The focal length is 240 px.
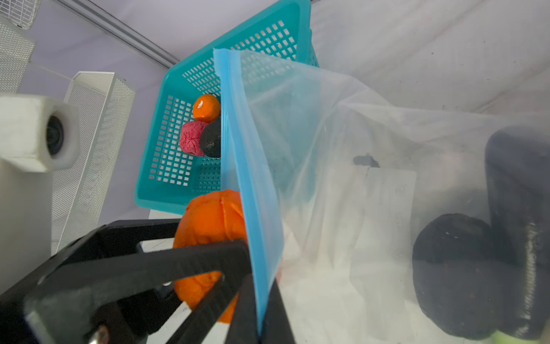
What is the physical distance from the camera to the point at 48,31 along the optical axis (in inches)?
17.70

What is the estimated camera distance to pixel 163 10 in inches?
19.23

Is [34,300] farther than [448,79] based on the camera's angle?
No

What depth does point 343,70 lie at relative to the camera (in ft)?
1.101

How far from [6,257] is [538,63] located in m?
0.385

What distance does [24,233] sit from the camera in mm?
101

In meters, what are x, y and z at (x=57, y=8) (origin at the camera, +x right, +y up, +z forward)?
(-0.479, 0.335, 0.457)

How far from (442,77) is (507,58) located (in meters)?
0.049

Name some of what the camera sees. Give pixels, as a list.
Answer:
- smooth light-blue zipper (244, 172)

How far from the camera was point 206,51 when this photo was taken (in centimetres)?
37.9

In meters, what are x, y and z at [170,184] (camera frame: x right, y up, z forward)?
(-0.215, -0.022, 0.474)

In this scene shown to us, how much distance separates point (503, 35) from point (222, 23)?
477mm

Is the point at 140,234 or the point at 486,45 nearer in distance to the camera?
the point at 140,234

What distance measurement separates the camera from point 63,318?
7.7 cm

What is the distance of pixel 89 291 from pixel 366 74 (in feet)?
1.103

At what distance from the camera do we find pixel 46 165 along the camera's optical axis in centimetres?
9.5

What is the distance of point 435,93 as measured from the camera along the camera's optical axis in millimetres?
262

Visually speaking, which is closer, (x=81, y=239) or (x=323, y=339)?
(x=81, y=239)
